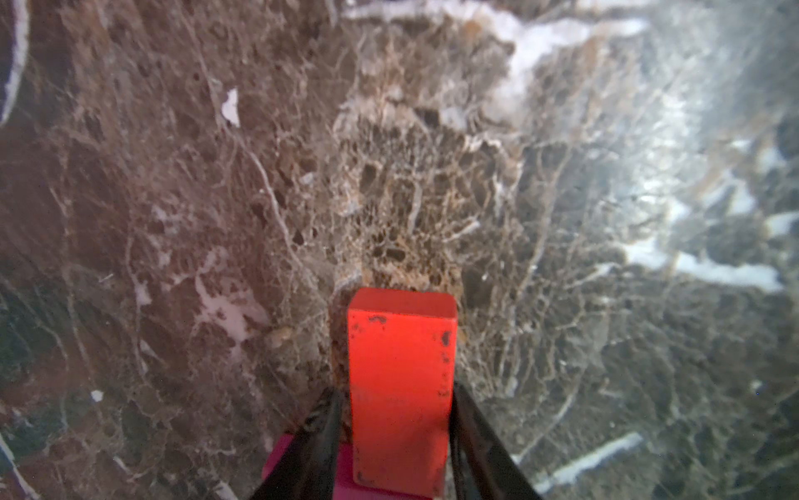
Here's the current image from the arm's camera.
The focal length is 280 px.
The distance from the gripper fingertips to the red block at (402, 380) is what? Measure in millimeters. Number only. 22
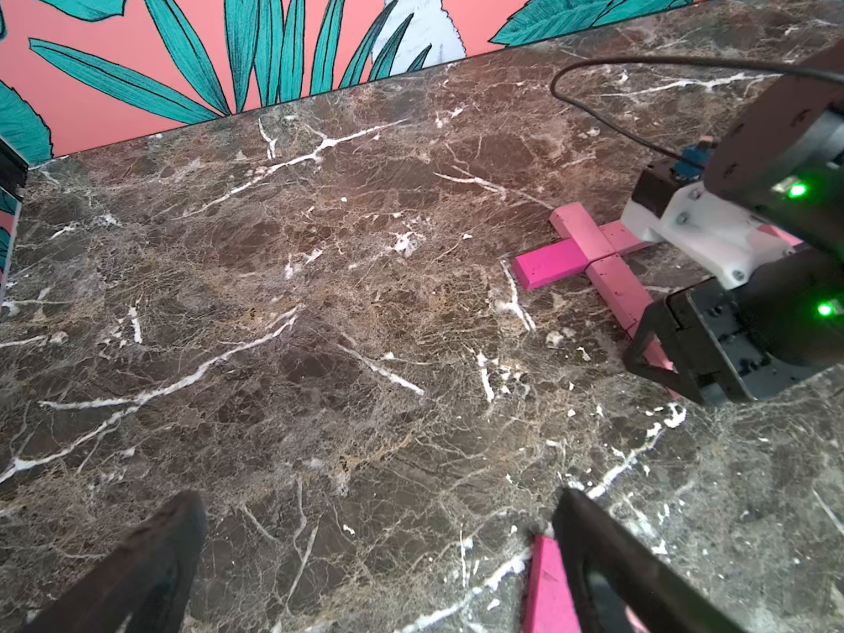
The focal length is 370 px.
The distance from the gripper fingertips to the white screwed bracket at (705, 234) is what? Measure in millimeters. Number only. 267
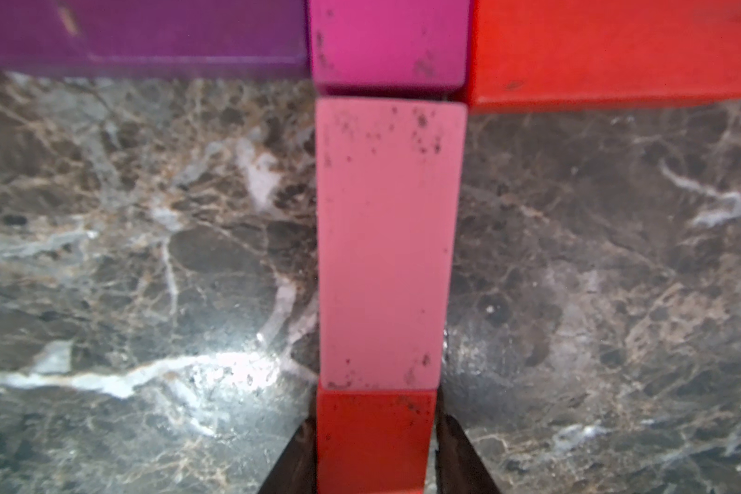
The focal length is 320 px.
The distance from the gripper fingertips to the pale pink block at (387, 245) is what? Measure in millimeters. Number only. 59
